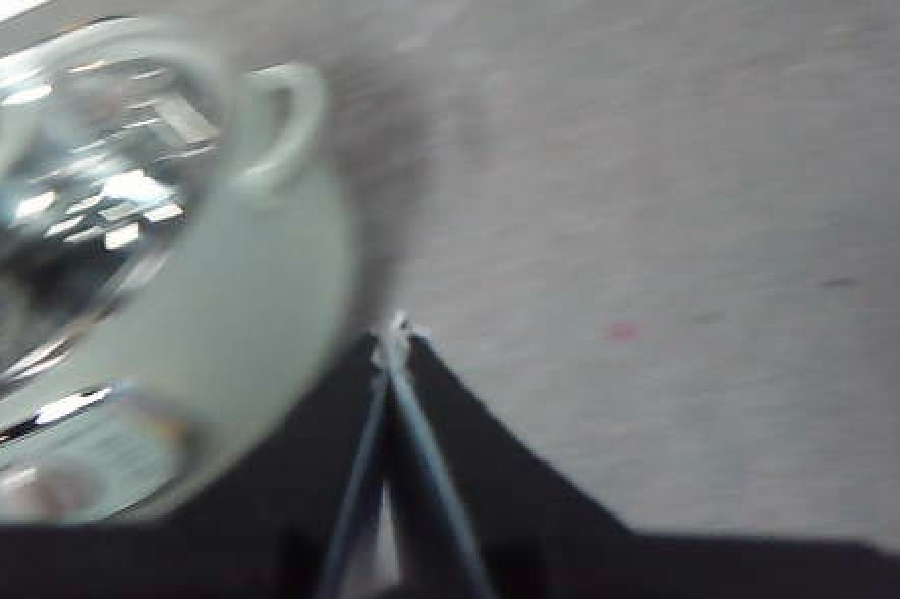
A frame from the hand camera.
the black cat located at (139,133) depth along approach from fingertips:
Can't see any black cat
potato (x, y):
Not in this picture
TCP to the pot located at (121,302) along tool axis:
7.9 in
